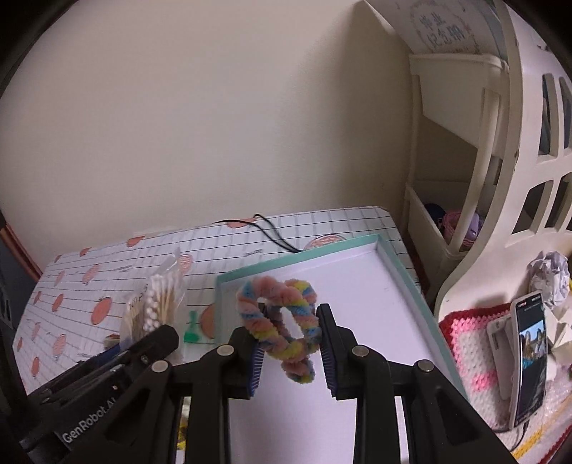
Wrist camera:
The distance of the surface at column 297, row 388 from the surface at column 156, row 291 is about 6.3 inches.
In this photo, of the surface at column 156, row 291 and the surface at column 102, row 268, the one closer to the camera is the surface at column 156, row 291.
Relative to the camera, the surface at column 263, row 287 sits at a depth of 3.7 inches.
